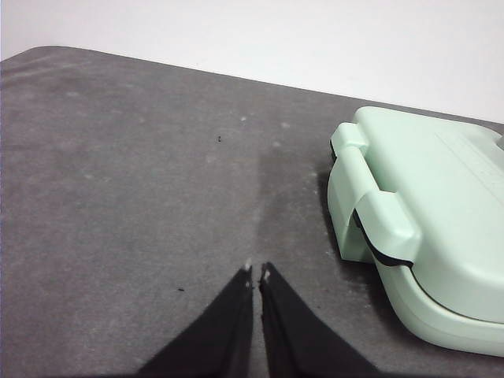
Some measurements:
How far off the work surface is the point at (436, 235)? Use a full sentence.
The point at (436, 235) is 3 inches above the work surface.
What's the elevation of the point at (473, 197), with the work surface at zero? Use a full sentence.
Measured up from the work surface, the point at (473, 197) is at 3 inches.
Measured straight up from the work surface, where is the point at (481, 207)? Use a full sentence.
Measured up from the work surface, the point at (481, 207) is at 3 inches.
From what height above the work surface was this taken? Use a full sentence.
The lens's height over the work surface is 8 inches.
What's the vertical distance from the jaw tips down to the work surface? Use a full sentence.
The fingertips are 4 inches off the work surface.
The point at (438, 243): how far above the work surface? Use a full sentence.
Measured up from the work surface, the point at (438, 243) is at 3 inches.
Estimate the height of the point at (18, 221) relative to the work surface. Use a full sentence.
Relative to the work surface, the height of the point at (18, 221) is 0 inches.
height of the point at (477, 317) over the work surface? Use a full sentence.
Relative to the work surface, the height of the point at (477, 317) is 2 inches.
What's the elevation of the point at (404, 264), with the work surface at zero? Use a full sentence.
The point at (404, 264) is 2 inches above the work surface.
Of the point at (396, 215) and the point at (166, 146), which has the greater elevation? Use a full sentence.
The one that's higher is the point at (396, 215).
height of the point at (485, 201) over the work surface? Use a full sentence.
Relative to the work surface, the height of the point at (485, 201) is 3 inches.
